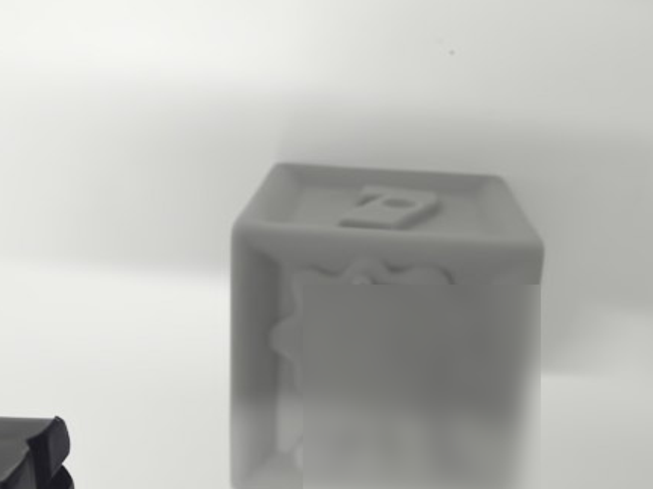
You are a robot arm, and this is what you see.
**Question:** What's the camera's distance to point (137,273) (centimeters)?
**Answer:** Somewhere near 19.5 centimeters.

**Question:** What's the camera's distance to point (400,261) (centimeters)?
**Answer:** Somewhere near 13.6 centimeters.

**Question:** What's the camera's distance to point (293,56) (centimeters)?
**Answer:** Somewhere near 17.5 centimeters.

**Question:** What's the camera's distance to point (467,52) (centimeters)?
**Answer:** Somewhere near 17.1 centimeters.

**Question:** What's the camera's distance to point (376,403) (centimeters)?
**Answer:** Somewhere near 14.3 centimeters.

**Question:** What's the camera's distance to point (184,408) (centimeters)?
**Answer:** Somewhere near 20.4 centimeters.

